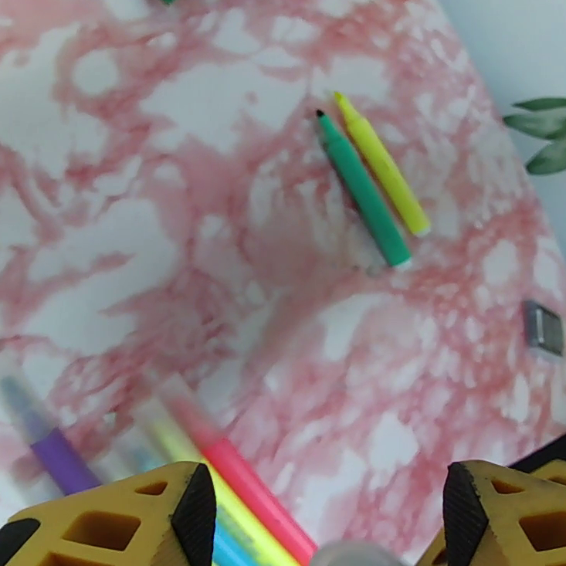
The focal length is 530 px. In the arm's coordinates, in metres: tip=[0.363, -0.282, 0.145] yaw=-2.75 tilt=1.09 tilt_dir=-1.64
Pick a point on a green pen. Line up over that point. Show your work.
Green pen: at (364, 190)
Going straight down, the gripper lands at: (83, 452)
Error right in the picture ≈ 0.160 m
Error up in the picture ≈ 0.174 m
Picture right, in the arm's axes = (cos(yaw), sin(yaw)) = (cos(-2.75), sin(-2.75)) = (-0.924, -0.382)
Picture up, in the arm's axes = (-sin(yaw), cos(yaw)) = (0.382, -0.924)
Move = error right × picture right + error up × picture up = 0.160 × (-0.924, -0.382) + 0.174 × (0.382, -0.924) = (-0.081, -0.222) m
Goal = tip + move = (0.363, -0.282) + (-0.081, -0.222) = (0.282, -0.504) m
Distance to move = √((-0.081)² + (-0.222)²) = 0.236 m
Lined up already (within 0.02 m)? 0.236 ≥ 0.02, so no
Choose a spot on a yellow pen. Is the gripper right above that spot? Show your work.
Yellow pen: at (382, 164)
Going straight down, the gripper lands at: (83, 452)
Error right in the picture ≈ 0.180 m
Error up in the picture ≈ 0.202 m
Picture right, in the arm's axes = (cos(yaw), sin(yaw)) = (cos(-2.75), sin(-2.75)) = (-0.924, -0.382)
Picture up, in the arm's axes = (-sin(yaw), cos(yaw)) = (0.382, -0.924)
Move = error right × picture right + error up × picture up = 0.180 × (-0.924, -0.382) + 0.202 × (0.382, -0.924) = (-0.089, -0.255) m
Goal = tip + move = (0.363, -0.282) + (-0.089, -0.255) = (0.274, -0.537) m
Distance to move = √((-0.089)² + (-0.255)²) = 0.270 m
Lined up (within 0.02 m)? 0.270 ≥ 0.02, so no
